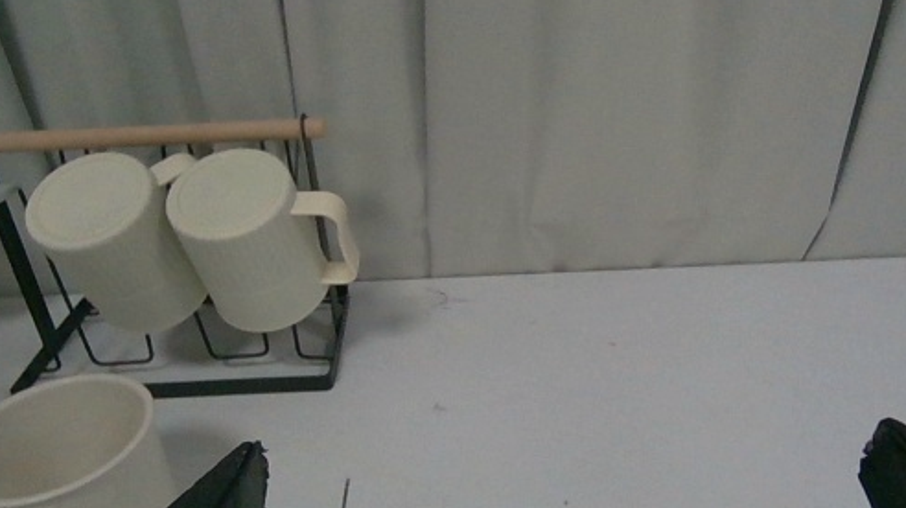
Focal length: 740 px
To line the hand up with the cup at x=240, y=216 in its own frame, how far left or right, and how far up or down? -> 5.7 in to the left; 4.3 in down
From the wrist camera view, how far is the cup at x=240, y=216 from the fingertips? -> about 14.1 in
